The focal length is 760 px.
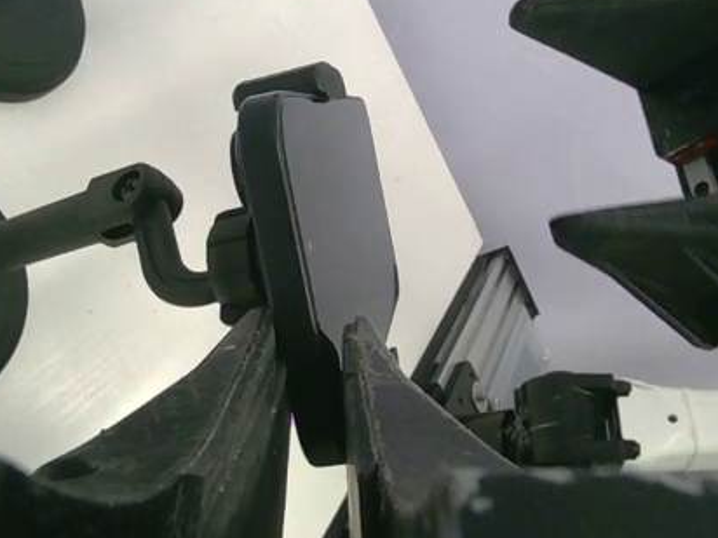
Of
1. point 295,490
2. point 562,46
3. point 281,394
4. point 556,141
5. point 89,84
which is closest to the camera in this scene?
point 281,394

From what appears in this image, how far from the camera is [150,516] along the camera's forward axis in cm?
5.1

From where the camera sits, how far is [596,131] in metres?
0.780

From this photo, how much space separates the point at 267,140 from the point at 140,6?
0.385 m

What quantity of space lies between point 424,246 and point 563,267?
22.3 centimetres

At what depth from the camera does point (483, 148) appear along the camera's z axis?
2.728 feet

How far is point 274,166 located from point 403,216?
0.569m

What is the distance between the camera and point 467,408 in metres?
0.684

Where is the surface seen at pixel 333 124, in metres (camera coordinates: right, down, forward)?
(-0.006, -0.033, 0.169)

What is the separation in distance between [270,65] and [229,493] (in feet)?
1.758

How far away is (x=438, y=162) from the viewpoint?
800 mm

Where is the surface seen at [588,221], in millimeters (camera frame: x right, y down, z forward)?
(68, -14, 227)

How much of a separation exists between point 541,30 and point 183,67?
0.947 feet

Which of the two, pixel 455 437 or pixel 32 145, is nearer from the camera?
pixel 455 437

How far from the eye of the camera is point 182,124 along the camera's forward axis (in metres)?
0.477

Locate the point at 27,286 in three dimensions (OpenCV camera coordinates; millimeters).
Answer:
(-153, 8, 344)

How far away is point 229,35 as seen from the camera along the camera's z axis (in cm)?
54.6

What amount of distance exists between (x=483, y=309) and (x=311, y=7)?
0.351m

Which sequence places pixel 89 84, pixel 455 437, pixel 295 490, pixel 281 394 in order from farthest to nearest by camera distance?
pixel 295 490
pixel 89 84
pixel 281 394
pixel 455 437

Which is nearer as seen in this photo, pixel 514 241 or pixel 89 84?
pixel 89 84

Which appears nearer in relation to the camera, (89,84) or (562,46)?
(562,46)

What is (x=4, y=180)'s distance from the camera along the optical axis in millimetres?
359

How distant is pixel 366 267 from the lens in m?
0.171
